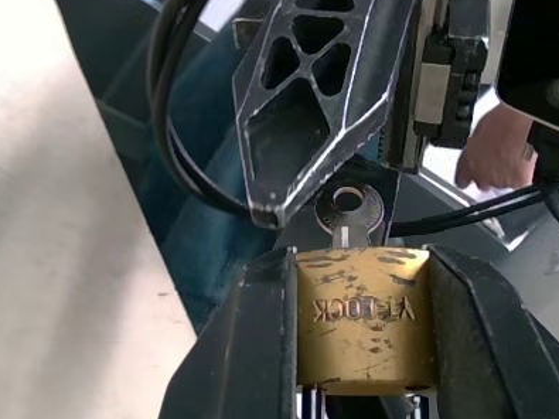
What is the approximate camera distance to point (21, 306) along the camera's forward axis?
8.12 inches

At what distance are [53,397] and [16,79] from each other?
0.589ft

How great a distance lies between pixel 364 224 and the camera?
0.135 metres

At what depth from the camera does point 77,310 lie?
0.220m

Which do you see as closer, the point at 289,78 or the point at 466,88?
the point at 289,78

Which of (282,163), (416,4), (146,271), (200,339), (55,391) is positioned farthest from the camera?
(146,271)

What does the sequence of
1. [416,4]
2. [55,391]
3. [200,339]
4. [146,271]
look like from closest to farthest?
[200,339], [416,4], [55,391], [146,271]

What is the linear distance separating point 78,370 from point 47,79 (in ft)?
0.587

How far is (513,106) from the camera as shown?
163 millimetres

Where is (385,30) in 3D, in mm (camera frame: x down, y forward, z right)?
(-34, 105, 20)

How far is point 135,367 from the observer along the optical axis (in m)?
0.218

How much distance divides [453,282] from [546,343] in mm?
18

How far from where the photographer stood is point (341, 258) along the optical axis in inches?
3.71

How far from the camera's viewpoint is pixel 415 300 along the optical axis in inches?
3.52

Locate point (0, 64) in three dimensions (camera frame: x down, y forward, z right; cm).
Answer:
(-7.6, 29.7, -14.6)

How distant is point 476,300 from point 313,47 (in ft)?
0.186

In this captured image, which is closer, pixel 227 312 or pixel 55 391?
pixel 227 312

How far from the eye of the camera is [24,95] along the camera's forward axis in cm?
29.1

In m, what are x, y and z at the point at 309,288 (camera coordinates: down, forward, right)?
(0.013, 0.092, 0.005)

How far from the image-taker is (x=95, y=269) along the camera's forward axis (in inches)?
9.47
